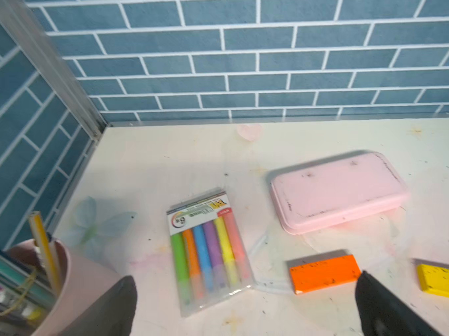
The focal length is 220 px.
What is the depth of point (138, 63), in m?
0.426
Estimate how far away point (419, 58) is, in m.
0.399
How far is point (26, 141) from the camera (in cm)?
37.4
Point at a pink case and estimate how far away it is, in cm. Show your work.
Position in the image: (330, 193)
Edge pixels: (276, 207), (399, 176)
Size in pixels = √((399 - 276)² + (207 - 176)²) = 127 px
True size ≈ 20.1 cm
Depth = focal length · true size / size in pixels = 220 · 20.1 / 127 = 34.8 cm
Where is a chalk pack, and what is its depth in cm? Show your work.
Position in the image: (213, 272)
Edge pixels: (173, 264), (241, 242)
Size in pixels = √((241 - 173)² + (264 - 242)²) = 71 px
True size ≈ 9.6 cm
Depth = focal length · true size / size in pixels = 220 · 9.6 / 71 = 29.7 cm
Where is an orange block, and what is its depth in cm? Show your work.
Position in the image: (315, 276)
Edge pixels: (293, 281), (358, 266)
Size in pixels = √((358 - 293)² + (281 - 266)²) = 67 px
True size ≈ 8.8 cm
Depth = focal length · true size / size in pixels = 220 · 8.8 / 67 = 28.9 cm
